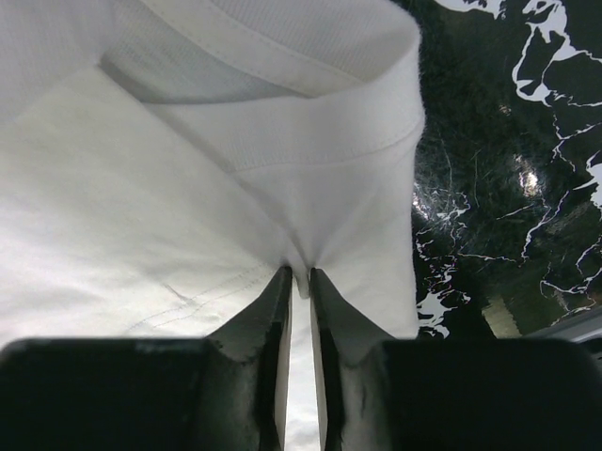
Operator: Can you tell me which is farther away, the surface at column 444, row 309 or the surface at column 294, row 166?
Robot: surface at column 444, row 309
Operator: Can you tell me which is farther away, the surface at column 497, row 334 or the surface at column 50, row 213?
Robot: surface at column 497, row 334
Operator: Can you tell me which is farther away, the surface at column 61, row 129 or the surface at column 482, row 134?
Robot: surface at column 482, row 134
Operator: Tell me how far it is between the surface at column 482, row 134 and the surface at column 546, row 64. Use m.
Robot: 0.025
Operator: What distance is the surface at column 546, row 64 from the camera at, in m?
Robot: 0.107
